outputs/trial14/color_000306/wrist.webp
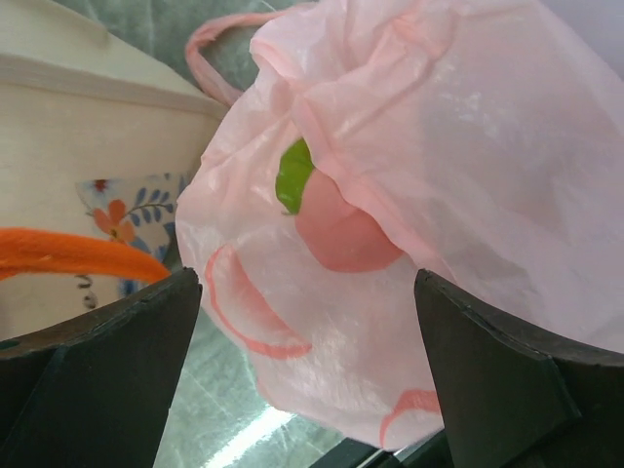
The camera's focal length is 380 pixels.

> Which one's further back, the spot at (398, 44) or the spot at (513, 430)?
The spot at (398, 44), by depth.
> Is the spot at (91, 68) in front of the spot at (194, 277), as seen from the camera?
No
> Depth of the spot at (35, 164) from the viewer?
It's 169 millimeters away.
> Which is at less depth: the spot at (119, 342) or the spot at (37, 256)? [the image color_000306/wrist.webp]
It looks like the spot at (119, 342) is nearer.
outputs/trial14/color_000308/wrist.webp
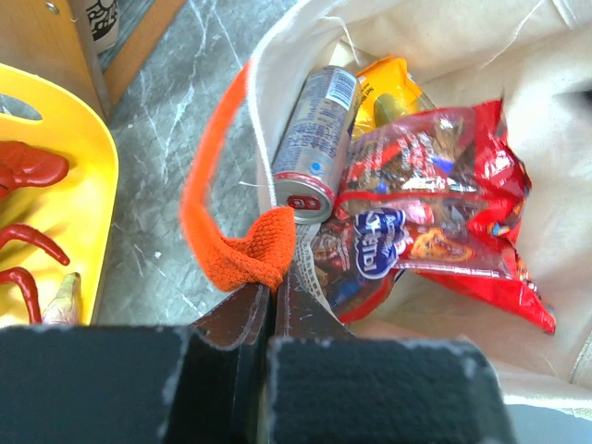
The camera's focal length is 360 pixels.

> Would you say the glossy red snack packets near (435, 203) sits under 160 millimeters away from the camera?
No
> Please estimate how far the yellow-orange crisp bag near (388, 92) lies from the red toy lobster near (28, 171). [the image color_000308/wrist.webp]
About 303 millimeters.
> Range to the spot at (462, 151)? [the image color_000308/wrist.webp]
It's about 265 millimeters away.
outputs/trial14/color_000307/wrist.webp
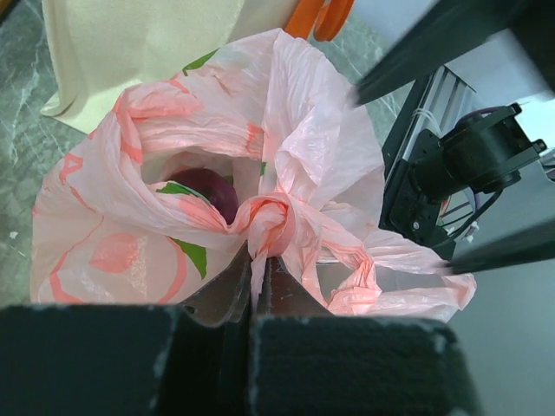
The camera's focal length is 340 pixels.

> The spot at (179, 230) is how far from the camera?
About 136 millimeters from the camera.
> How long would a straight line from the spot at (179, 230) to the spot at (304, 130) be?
It comes to 74 millimeters.
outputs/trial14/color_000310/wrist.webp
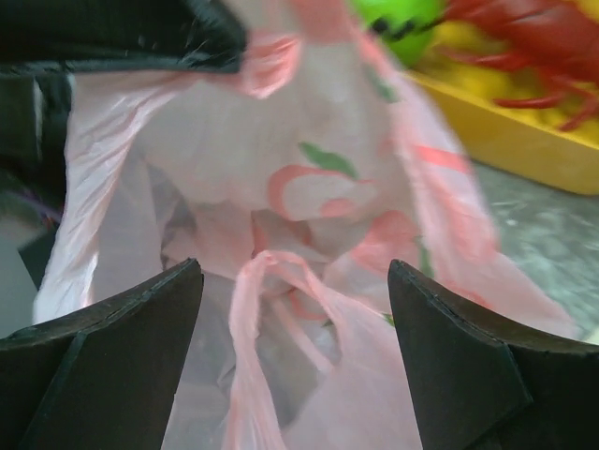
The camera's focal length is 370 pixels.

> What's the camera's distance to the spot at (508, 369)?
Its depth is about 60 millimeters.
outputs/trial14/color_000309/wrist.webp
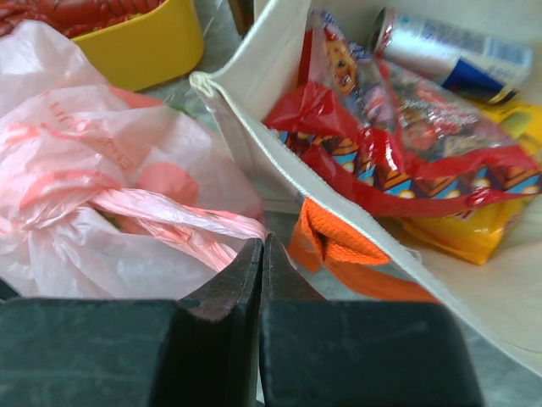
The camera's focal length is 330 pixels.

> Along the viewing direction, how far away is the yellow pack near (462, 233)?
About 256 millimeters from the camera.
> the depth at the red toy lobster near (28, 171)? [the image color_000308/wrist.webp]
Close to 269 millimeters.
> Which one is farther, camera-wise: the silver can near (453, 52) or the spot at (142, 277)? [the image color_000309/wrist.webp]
The silver can near (453, 52) sits farther back.
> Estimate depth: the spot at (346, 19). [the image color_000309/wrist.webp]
I'd estimate 292 millimeters.
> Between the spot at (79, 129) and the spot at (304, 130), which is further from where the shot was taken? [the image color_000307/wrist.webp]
The spot at (79, 129) sits farther back.
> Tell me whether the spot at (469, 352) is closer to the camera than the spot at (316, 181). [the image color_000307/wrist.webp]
No
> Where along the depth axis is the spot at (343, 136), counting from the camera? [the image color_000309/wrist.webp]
Maybe 199 millimeters.
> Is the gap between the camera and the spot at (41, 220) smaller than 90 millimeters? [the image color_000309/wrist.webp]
No
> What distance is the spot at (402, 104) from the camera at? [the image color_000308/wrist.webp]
Around 328 millimeters.
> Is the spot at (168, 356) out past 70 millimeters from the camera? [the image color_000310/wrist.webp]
Yes
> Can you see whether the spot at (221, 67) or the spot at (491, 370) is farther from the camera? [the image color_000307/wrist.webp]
It's the spot at (491, 370).
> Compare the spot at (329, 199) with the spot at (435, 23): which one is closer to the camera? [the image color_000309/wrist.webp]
The spot at (329, 199) is in front.
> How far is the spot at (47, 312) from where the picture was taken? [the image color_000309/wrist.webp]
Maybe 34 millimeters.
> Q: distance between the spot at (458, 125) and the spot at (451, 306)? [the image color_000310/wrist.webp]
Straight line: 204 millimeters.
